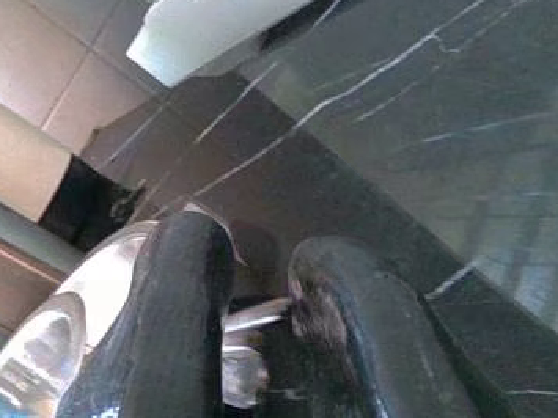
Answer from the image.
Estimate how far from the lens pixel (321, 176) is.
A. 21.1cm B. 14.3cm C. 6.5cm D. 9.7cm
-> A.
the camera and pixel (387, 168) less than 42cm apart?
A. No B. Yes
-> B.
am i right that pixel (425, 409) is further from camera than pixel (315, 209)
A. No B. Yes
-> A.
